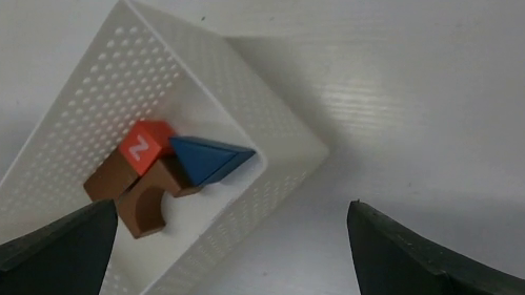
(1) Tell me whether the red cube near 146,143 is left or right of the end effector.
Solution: left
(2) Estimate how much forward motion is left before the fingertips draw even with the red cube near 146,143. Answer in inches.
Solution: 4.5 inches
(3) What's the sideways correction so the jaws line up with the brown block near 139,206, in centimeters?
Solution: left 7.3 centimeters
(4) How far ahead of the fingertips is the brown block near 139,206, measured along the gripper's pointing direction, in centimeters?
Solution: 8.7 centimeters
